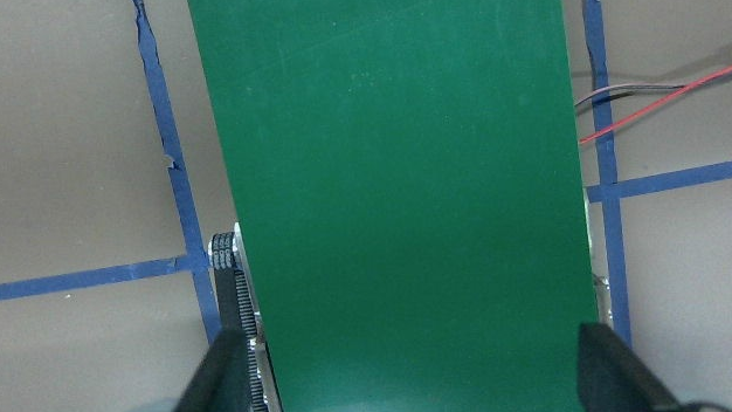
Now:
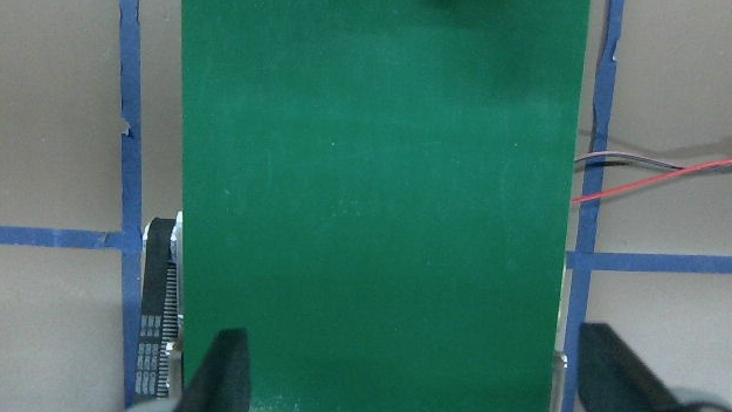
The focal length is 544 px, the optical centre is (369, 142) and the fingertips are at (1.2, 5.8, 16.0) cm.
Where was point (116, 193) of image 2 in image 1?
[175, 221]
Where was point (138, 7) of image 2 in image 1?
[157, 53]
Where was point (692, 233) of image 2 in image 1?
[708, 144]
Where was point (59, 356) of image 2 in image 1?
[157, 374]
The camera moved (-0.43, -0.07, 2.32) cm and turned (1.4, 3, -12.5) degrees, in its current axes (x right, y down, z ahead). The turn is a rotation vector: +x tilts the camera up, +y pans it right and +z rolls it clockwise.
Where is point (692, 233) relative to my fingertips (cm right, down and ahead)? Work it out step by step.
Match in image 1: (708, 144)
Lens distortion: small
Without the rotation = (708, 144) rotated by (-1.4, -3, 12.5) degrees = (661, 225)
Disparity in x = 661 - 692 = -31 px
Pixels from centre = 661 - 369 = 292 px
Depth = (focal length * move right - pixels from centre * move ahead) / disparity = (544 * (-0.43) - 292 * 2.32) / (-31) = (-233.92 - 677.44) / (-31) = -911.36 / (-31) = 29.4 cm
Right of the camera = (x - centre x) * depth / focal length = (692 - 369) * 29.4 / 544 = 17.5 cm
Down from the camera = (y - centre y) * depth / focal length = (233 - 142) * 29.4 / 544 = 4.9 cm
Offset = (right, down, depth) - fingertips = (17.5, 4.9, 29.4) - (1.2, 5.8, 16.0) = (16.3, -0.9, 13.4) cm
Between the fingers? no
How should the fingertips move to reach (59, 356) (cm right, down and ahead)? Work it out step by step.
Match in image 1: (157, 374)
Lens distortion: small
Without the rotation = (157, 374) rotated by (-1.4, -3, 12.5) degrees = (73, 339)
Disparity in y = 339 - 356 = -17 px
Pixels from centre = 339 - 142 = 197 px
Depth = (focal length * move down - pixels from centre * move ahead) / disparity = (544 * (-0.07) - 197 * 2.32) / (-17) = (-38.08 - 457.04) / (-17) = -495.12 / (-17) = 29.1 cm
Right of the camera = (x - centre x) * depth / focal length = (59 - 369) * 29.1 / 544 = -16.6 cm
Down from the camera = (y - centre y) * depth / focal length = (356 - 142) * 29.1 / 544 = 11.4 cm
Offset = (right, down, depth) - fingertips = (-16.6, 11.4, 29.1) - (1.2, 5.8, 16.0) = (-17.8, 5.6, 13.1) cm
Between the fingers? no
